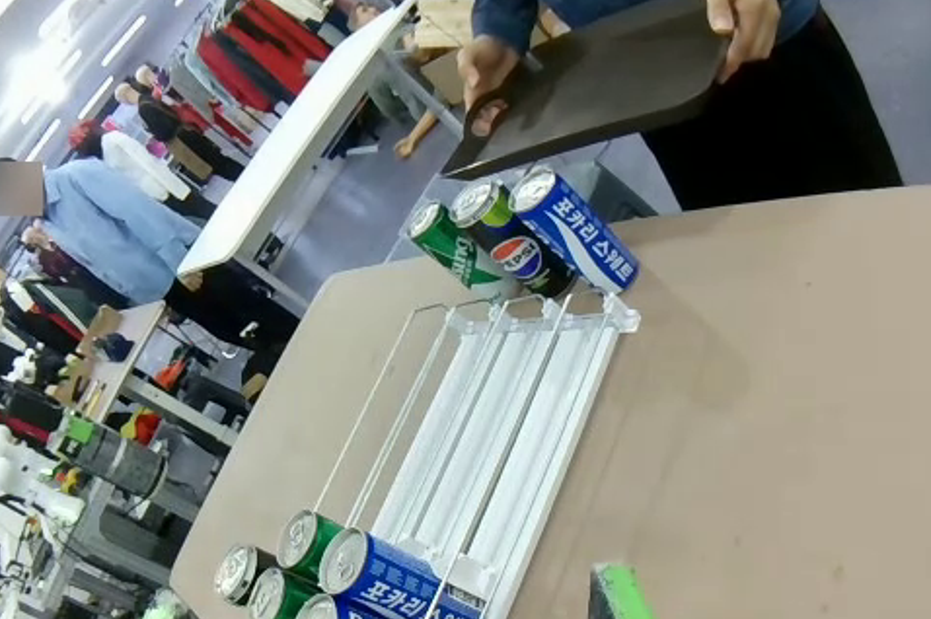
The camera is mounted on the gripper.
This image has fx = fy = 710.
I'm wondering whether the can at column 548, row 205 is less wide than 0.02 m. No.
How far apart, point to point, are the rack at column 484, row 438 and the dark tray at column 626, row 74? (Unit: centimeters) 43 cm.
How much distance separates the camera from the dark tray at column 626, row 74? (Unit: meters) 0.71 m.
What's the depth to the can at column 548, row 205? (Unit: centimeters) 58 cm.
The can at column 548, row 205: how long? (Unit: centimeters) 14 cm.
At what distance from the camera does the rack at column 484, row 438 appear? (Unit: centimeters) 67 cm.
